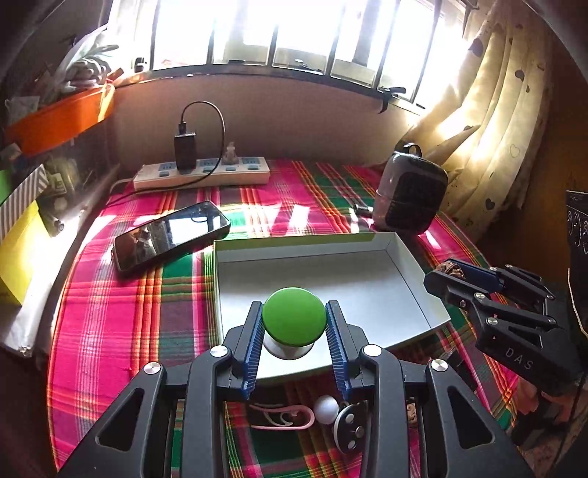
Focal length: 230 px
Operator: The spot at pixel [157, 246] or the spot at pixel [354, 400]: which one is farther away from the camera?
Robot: The spot at pixel [157, 246]
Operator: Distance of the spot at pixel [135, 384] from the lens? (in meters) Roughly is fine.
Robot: 0.05 meters
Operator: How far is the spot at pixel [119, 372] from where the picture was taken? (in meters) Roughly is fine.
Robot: 0.14 meters
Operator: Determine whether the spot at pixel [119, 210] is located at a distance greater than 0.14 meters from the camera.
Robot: Yes
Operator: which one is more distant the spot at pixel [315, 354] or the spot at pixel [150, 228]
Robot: The spot at pixel [150, 228]
